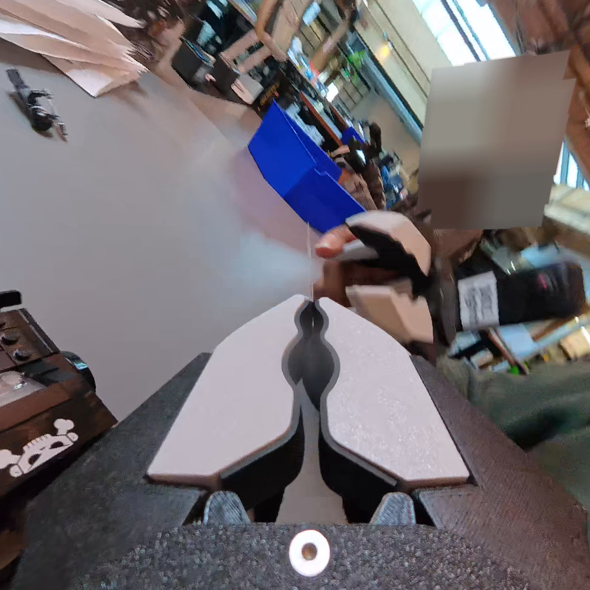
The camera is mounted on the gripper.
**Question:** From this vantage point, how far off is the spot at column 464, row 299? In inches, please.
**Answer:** 10.3 in.

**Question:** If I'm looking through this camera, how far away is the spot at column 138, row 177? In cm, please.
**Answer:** I'd say 33.2 cm.

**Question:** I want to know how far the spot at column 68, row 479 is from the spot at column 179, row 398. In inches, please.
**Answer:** They're about 1.0 in apart.

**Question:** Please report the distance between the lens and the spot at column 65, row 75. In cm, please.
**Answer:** Its depth is about 35.3 cm.

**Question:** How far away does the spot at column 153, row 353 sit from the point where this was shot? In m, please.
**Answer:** The camera is 0.211 m from the spot at column 153, row 353.

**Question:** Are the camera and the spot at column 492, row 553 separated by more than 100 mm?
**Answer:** no

